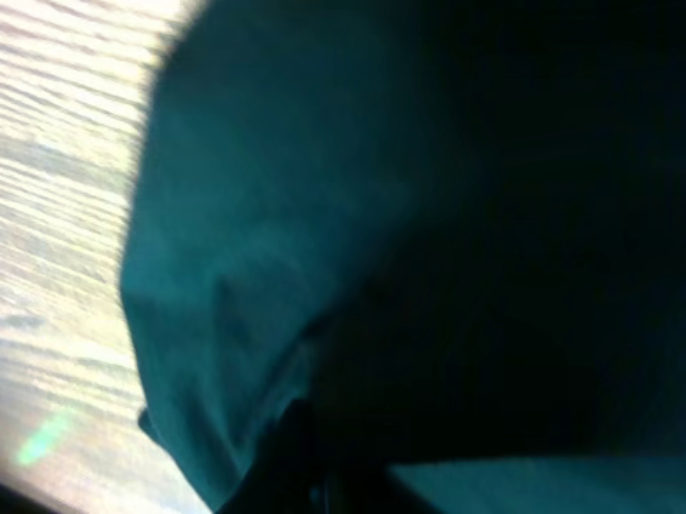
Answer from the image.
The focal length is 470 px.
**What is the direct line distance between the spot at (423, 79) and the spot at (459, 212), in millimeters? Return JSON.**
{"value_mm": 35}

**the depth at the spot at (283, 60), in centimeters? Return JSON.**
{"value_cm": 11.6}

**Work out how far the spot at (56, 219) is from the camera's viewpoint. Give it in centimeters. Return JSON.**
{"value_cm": 17.0}

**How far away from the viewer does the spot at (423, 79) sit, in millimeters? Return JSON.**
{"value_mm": 109}

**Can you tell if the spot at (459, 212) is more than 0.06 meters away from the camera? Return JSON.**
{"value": true}

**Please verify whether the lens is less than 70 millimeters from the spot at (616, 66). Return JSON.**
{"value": false}

